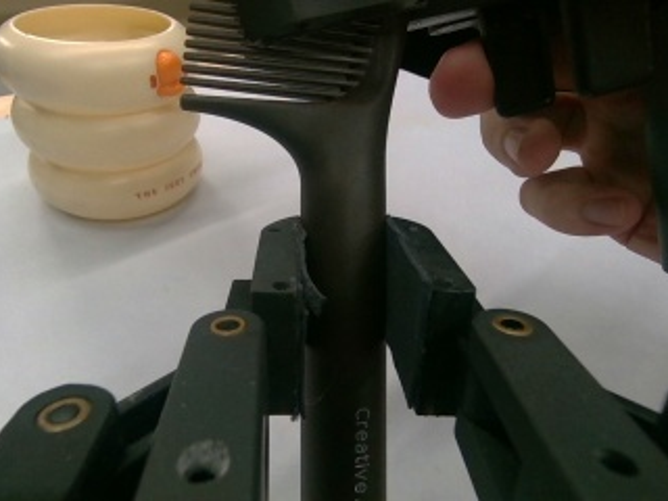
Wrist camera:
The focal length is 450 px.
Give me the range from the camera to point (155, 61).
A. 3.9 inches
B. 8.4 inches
B.
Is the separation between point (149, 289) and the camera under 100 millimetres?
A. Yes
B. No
B.
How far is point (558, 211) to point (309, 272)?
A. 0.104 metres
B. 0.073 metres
A.
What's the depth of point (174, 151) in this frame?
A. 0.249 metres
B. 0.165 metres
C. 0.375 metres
A.
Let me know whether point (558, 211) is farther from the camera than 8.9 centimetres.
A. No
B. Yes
B.
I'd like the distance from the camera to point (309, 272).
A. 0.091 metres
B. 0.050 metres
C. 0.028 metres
A.
